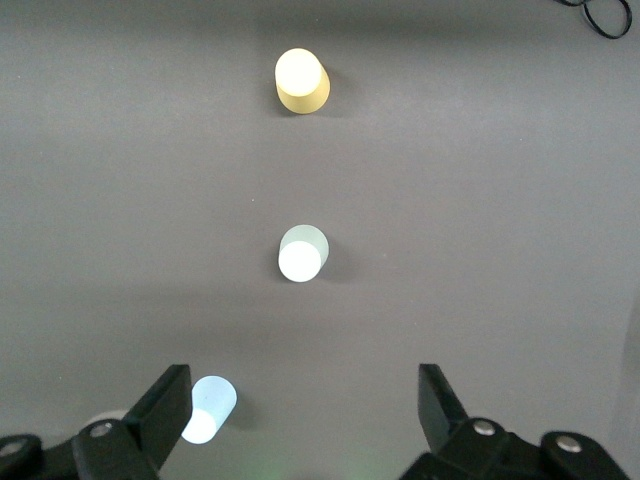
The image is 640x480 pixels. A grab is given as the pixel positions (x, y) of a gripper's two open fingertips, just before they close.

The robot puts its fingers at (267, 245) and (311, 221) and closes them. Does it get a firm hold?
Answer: No

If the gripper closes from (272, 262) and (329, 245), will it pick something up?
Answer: Yes

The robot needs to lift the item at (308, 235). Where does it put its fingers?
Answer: [[277, 243], [329, 262]]

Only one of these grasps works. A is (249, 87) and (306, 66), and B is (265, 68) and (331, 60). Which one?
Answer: B

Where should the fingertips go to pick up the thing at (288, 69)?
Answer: [[272, 92], [329, 71]]

